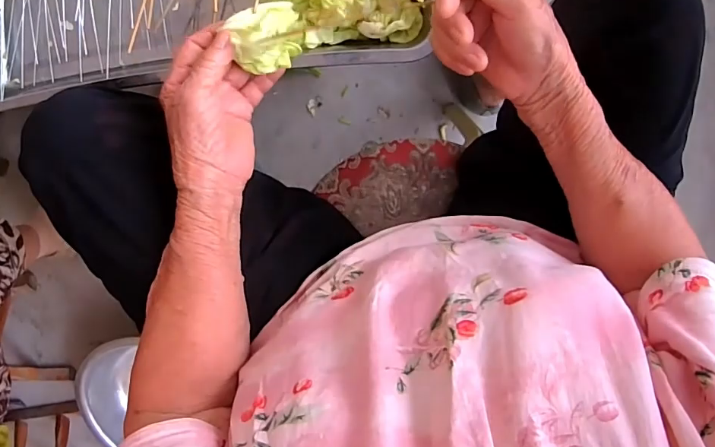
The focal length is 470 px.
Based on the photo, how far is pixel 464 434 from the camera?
202 mm

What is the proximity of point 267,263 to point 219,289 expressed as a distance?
0.064 m

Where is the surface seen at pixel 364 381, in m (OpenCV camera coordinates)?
(0.006, 0.085, 0.243)

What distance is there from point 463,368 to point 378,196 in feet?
0.827

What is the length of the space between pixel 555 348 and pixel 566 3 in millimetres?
319

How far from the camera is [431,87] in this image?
719 mm

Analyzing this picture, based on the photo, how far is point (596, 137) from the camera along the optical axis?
0.949 feet

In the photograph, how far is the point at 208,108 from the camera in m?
0.300

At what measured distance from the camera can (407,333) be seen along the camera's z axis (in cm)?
27.1

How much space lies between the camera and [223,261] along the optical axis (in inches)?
12.70

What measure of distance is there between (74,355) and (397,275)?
0.848 meters

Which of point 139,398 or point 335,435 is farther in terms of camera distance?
point 139,398

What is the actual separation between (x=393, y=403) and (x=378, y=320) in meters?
0.060

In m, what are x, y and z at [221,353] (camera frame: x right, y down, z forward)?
(-0.095, 0.094, 0.315)

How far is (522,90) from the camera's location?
0.993 ft

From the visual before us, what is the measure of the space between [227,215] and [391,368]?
0.161m

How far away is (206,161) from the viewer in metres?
0.305

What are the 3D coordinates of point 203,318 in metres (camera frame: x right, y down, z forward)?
(-0.106, 0.067, 0.309)

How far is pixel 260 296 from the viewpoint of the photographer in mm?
365
